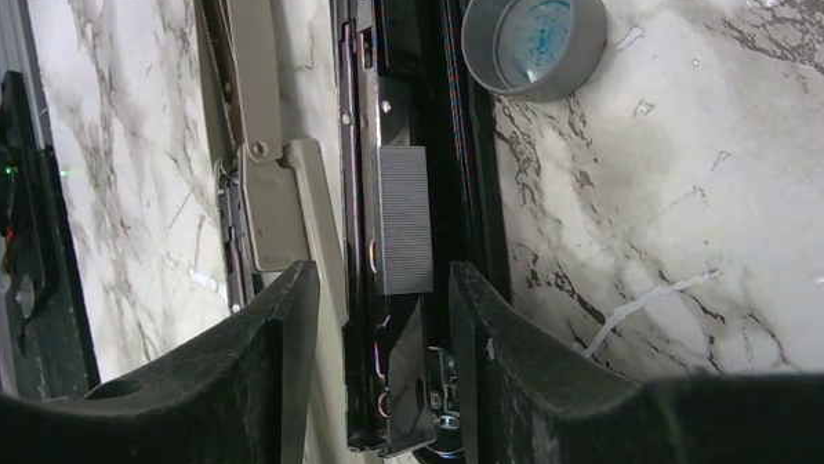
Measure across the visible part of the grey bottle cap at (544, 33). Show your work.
Physical size ≈ 3.5 cm
Edge pixels: (465, 13), (602, 48)
Size in pixels = √((602 - 465)² + (48 - 13)²) = 141 px
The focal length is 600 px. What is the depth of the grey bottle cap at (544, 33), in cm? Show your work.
Distance = focal length · physical size / size in pixels = 600 · 3.5 / 141 = 14.9 cm
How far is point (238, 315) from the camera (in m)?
0.11
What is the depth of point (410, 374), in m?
0.15
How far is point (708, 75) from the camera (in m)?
0.13
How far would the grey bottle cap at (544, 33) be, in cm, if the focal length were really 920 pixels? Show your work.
Distance = focal length · physical size / size in pixels = 920 · 3.5 / 141 = 22.8 cm
